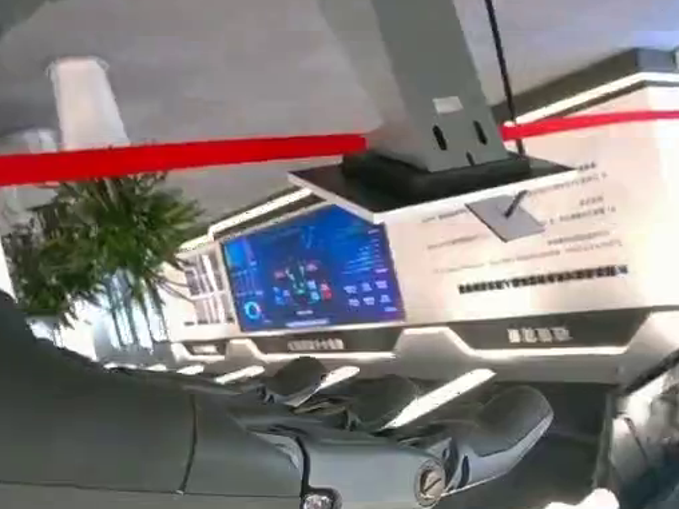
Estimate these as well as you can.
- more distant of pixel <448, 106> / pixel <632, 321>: pixel <632, 321>
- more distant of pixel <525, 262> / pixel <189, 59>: pixel <525, 262>
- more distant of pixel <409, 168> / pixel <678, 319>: pixel <678, 319>
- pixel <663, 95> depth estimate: 4.96 meters
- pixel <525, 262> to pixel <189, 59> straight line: 3.88 meters
